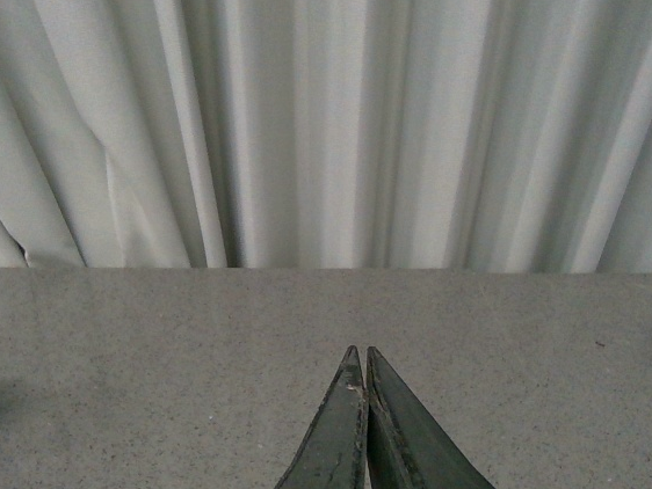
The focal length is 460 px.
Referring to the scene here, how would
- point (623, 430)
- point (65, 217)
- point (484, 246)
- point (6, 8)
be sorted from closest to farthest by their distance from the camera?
1. point (623, 430)
2. point (6, 8)
3. point (65, 217)
4. point (484, 246)

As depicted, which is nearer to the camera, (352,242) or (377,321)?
(377,321)

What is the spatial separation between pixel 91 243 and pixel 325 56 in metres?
0.425

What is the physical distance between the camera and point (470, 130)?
1.908 feet

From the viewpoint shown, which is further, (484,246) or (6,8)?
(484,246)

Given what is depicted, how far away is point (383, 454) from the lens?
78 millimetres

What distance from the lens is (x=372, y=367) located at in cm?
9.2

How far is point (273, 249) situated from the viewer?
690mm

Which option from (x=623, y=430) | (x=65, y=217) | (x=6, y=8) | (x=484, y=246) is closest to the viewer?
(x=623, y=430)

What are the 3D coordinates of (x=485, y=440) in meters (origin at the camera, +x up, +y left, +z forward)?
(-0.179, -0.145, 0.418)

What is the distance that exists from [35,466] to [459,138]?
0.568 m

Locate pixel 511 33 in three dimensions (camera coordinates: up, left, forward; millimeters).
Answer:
(255, -222, 564)

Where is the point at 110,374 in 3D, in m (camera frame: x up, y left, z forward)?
(-0.139, 0.229, 0.479)

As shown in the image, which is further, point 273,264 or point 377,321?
point 273,264

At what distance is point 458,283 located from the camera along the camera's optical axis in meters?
0.651

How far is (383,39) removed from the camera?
54.5 cm

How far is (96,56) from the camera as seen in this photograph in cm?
49.6

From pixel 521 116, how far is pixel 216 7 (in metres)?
0.404

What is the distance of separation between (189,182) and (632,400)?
58.2 cm

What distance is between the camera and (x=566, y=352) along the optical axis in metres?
0.527

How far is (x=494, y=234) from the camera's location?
706mm

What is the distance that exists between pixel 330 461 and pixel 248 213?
58.9cm

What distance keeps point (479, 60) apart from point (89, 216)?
0.552m
